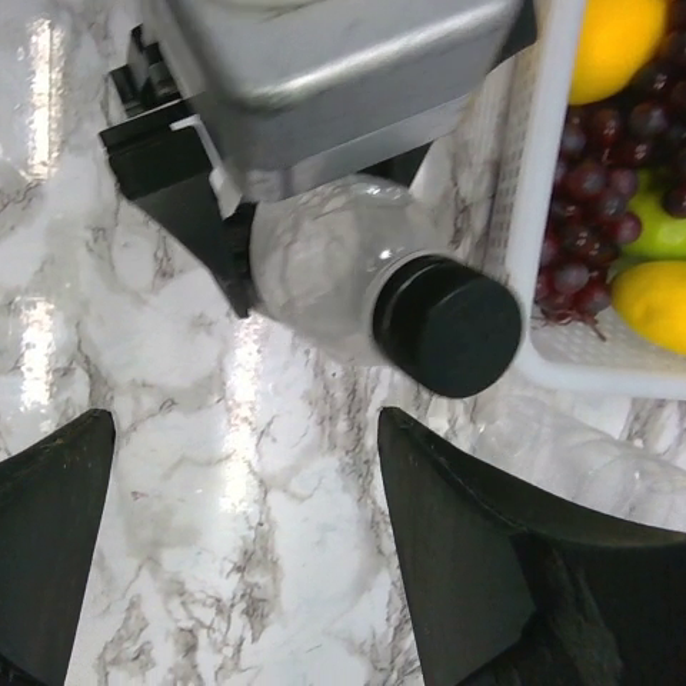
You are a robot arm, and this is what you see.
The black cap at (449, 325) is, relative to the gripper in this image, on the right.
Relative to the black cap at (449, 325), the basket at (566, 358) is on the right in the image.
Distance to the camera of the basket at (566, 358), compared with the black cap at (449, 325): farther.
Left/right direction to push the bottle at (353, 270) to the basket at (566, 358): right.
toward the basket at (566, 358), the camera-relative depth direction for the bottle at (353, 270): farther
